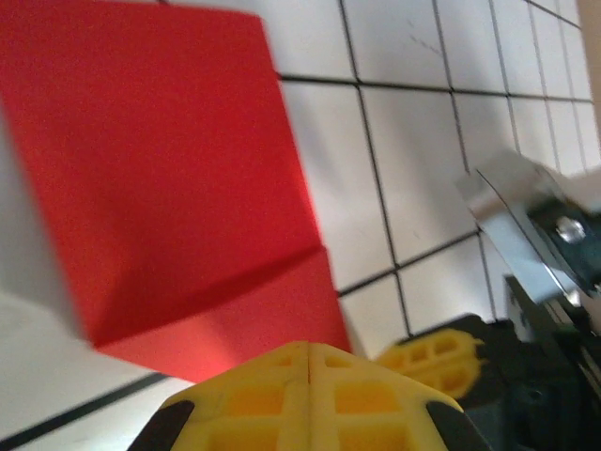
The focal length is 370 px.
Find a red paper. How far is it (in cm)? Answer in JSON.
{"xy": [151, 133], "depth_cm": 12.4}
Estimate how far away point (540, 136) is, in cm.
36.2
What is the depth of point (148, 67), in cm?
12.5
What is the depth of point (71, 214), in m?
0.11
